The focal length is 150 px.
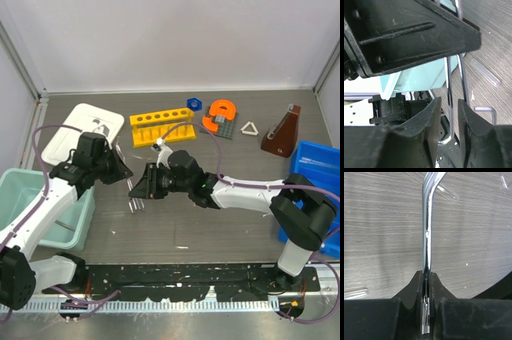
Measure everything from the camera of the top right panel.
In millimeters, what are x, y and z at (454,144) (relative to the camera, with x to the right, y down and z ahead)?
(61, 139, 343)

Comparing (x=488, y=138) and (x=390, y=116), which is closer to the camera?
(x=488, y=138)

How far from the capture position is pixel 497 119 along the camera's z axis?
244 mm

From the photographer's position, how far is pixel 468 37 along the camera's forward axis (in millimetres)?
101

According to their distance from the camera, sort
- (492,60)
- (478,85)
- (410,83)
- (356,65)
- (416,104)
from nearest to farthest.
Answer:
(356,65), (492,60), (478,85), (410,83), (416,104)

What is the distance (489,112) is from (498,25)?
0.154 meters

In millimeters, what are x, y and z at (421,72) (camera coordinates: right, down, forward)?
(-11, -22, 300)

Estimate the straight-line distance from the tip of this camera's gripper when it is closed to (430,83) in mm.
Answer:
199

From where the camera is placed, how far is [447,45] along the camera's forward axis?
0.343 feet

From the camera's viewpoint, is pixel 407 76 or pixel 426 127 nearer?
pixel 426 127

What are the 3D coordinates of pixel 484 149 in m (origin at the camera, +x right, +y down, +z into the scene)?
(0.019, 0.022, 0.048)

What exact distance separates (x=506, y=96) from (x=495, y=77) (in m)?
0.038

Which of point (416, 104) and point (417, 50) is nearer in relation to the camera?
point (417, 50)

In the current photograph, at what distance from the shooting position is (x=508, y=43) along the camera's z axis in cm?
22.9

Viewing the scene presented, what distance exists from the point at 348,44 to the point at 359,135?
79mm

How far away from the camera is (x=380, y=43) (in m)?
0.106

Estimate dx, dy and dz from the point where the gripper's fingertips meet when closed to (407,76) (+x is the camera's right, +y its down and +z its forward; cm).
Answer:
(-5.8, -3.1, 14.3)

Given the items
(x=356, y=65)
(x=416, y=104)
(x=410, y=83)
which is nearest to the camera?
(x=356, y=65)

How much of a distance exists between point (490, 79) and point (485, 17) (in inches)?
4.73

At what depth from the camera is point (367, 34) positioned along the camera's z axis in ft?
0.337

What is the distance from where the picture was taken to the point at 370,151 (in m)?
0.034

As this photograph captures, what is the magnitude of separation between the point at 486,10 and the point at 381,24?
243mm

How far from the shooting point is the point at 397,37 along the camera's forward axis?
0.340 ft

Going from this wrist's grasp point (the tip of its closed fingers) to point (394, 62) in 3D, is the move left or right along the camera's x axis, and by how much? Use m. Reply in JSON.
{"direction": "left", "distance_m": 0.043}

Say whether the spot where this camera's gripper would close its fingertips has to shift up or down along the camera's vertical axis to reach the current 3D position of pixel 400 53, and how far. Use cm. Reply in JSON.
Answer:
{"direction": "up", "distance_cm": 3.9}

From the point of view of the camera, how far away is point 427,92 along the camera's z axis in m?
0.455
